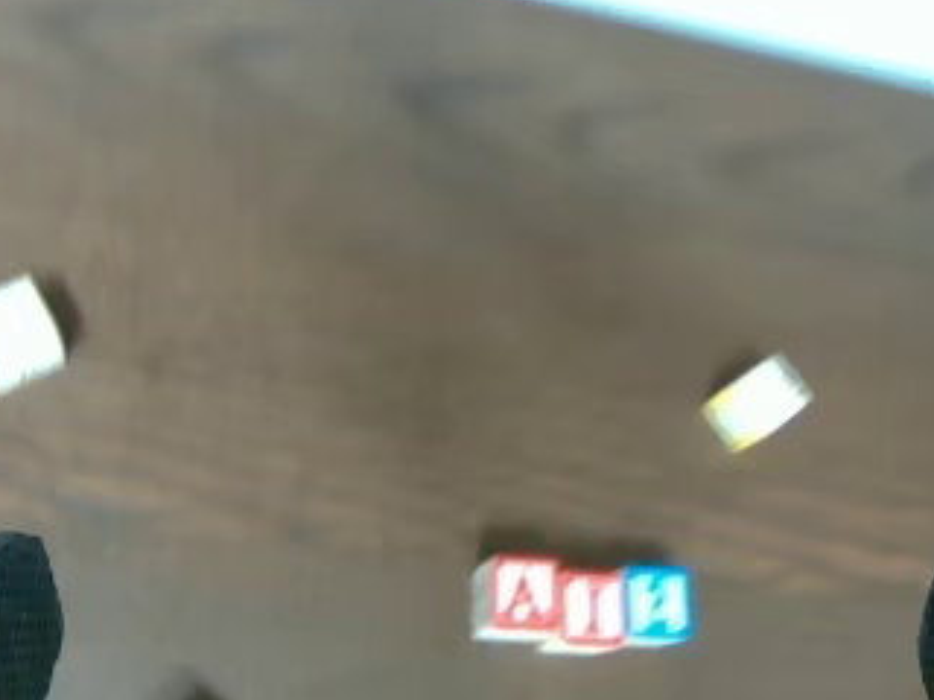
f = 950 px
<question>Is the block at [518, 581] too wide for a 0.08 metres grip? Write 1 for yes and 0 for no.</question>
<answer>0</answer>
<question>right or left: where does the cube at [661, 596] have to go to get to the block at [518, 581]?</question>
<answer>Left</answer>
